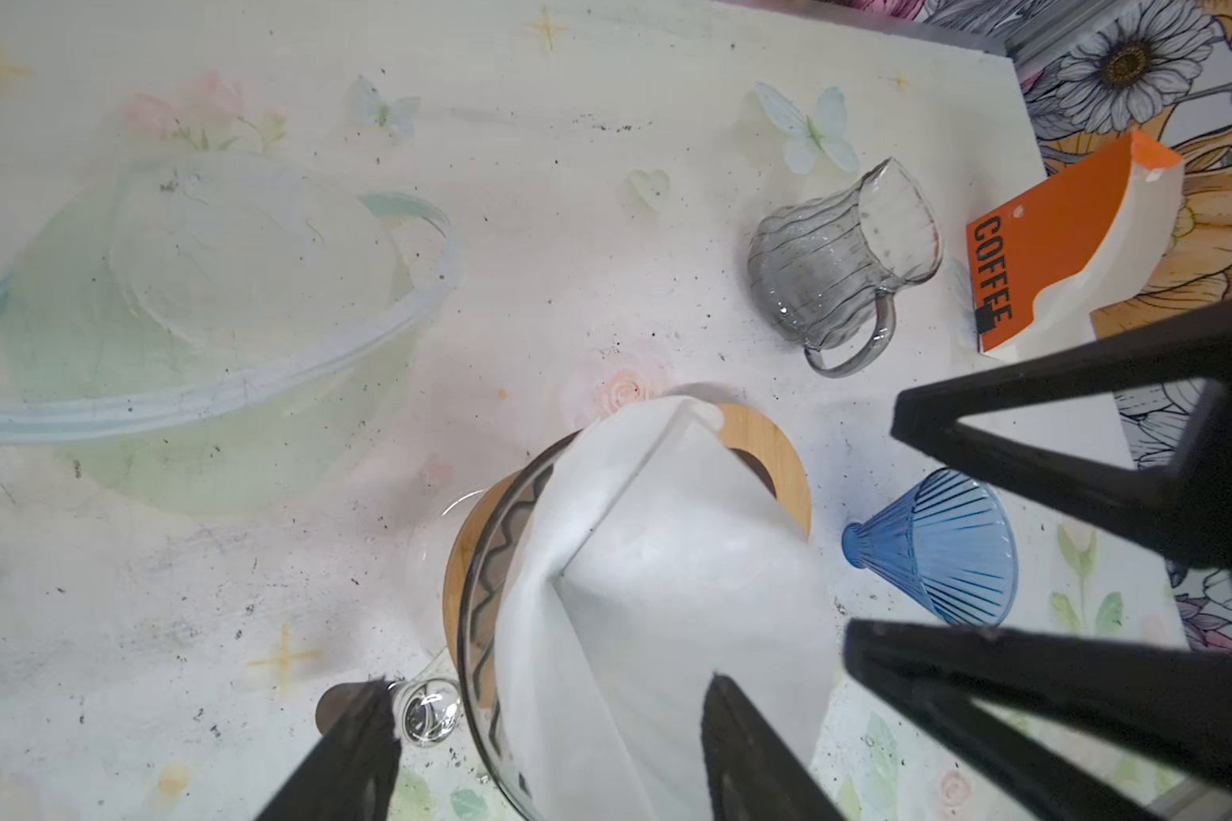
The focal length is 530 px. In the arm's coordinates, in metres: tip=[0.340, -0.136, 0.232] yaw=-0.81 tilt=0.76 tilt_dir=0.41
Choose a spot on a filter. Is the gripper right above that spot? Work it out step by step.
Filter: at (674, 579)
Going straight down, the gripper lands at: (507, 679)
Error right in the image ~ 0.065 m
Error up in the image ~ 0.018 m
Image right, in the arm's axes = (cos(yaw), sin(yaw)) = (cos(-0.81), sin(-0.81)) = (0.689, -0.724)
Image up, in the arm's axes = (-sin(yaw), cos(yaw)) = (0.724, 0.689)
Move = error right * image right + error up * image up = 0.065 * (0.689, -0.724) + 0.018 * (0.724, 0.689) = (0.058, -0.035) m
New position = tip + move = (0.340, -0.136) + (0.058, -0.035) = (0.398, -0.171) m
Length of the move = sqrt(0.058**2 + (-0.035)**2) = 0.068 m
Lined up (within 0.02 m)? 0.068 >= 0.02, so no
